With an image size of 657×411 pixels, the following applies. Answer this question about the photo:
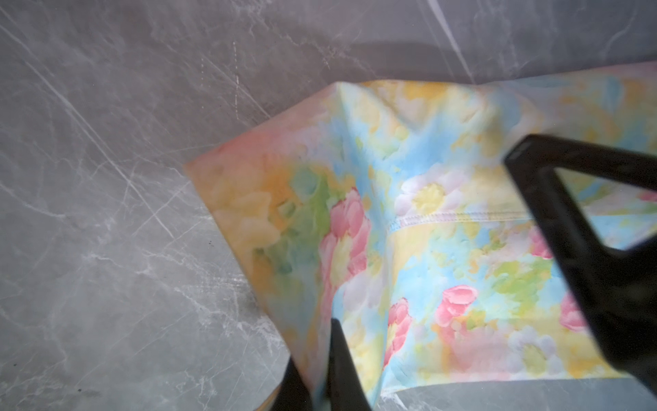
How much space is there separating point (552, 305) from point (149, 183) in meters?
0.297

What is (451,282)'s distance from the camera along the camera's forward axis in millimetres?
167

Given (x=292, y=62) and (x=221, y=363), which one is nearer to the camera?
(x=292, y=62)

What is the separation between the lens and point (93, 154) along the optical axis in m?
0.142

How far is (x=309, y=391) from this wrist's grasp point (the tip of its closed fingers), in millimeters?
33

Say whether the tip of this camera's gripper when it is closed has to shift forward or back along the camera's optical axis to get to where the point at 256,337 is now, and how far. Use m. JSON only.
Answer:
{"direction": "forward", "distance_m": 0.086}

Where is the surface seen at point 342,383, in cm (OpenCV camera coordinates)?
(0.6, 4.6, 6.3)

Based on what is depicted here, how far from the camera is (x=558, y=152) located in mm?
90

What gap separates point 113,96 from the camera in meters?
0.136

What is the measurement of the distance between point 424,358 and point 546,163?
6.07 inches

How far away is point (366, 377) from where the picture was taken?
0.447ft

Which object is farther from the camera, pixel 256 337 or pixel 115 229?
pixel 256 337

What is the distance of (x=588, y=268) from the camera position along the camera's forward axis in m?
0.084

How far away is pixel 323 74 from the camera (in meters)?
0.144

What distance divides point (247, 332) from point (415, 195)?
0.509 ft

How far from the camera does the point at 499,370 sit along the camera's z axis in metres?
0.174

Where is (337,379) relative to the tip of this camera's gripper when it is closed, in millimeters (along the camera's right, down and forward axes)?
(6, -5, -30)

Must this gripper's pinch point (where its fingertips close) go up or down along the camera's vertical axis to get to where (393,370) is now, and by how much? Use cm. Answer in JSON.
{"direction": "down", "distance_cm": 7.2}

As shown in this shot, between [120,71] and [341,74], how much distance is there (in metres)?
0.131

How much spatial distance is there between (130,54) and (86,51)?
0.023 metres

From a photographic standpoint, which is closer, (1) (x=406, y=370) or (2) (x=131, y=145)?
(2) (x=131, y=145)

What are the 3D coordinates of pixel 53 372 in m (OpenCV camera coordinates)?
(-0.198, 0.119, 0.171)

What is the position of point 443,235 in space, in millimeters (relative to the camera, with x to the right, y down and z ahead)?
(84, 22, 156)

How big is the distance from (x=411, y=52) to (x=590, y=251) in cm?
12.9

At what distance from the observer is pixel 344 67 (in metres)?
0.144
